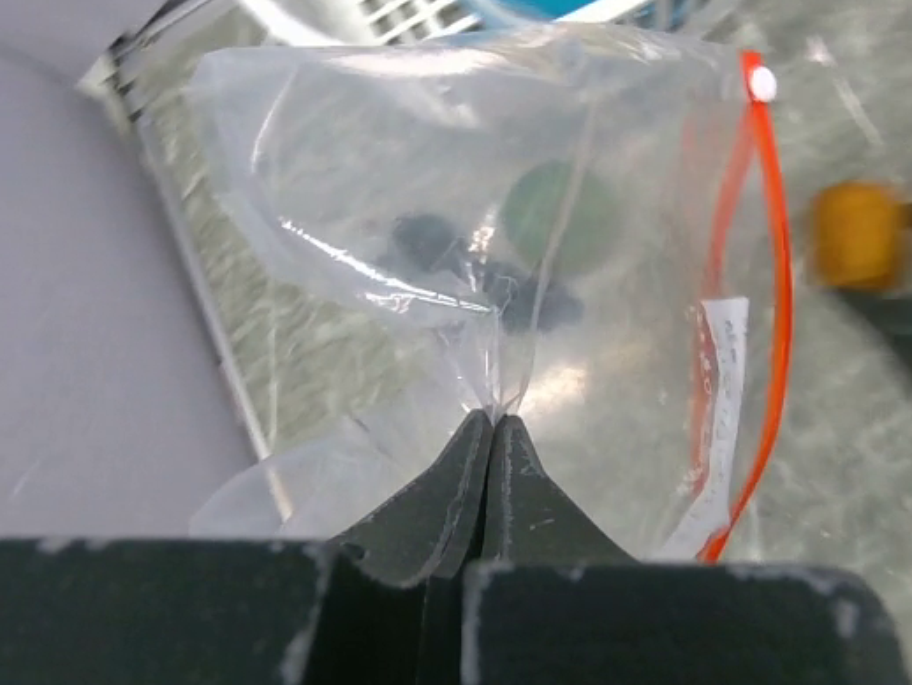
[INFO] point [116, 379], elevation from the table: 80 millimeters
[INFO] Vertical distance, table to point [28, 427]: 160 millimeters
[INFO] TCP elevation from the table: 350 millimeters
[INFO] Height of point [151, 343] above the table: 33 millimeters
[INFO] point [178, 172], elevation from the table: 0 millimeters
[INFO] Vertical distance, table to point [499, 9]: 93 millimeters
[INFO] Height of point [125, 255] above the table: 23 millimeters
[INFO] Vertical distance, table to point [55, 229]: 87 millimeters
